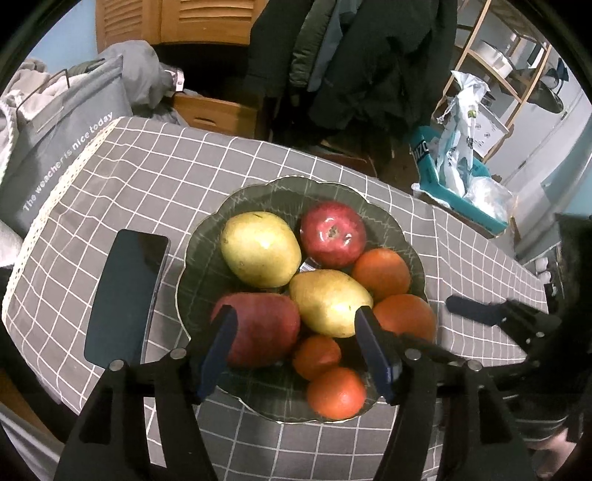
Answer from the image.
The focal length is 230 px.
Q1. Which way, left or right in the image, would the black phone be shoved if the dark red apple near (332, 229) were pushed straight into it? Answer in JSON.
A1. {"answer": "left"}

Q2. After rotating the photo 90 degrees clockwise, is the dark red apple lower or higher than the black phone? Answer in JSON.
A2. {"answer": "lower"}

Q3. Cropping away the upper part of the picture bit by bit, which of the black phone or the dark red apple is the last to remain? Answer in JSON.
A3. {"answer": "the black phone"}

